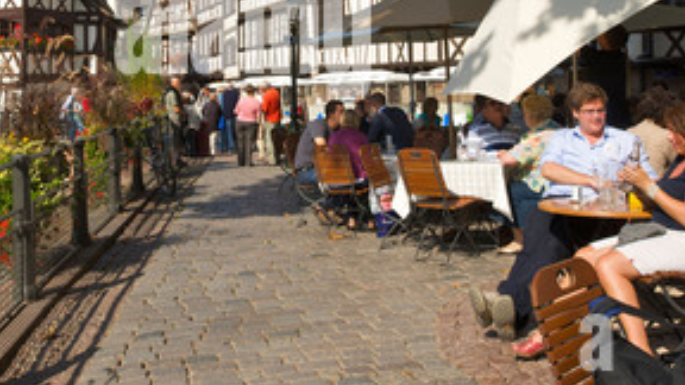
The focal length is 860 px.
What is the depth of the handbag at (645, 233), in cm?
441.0
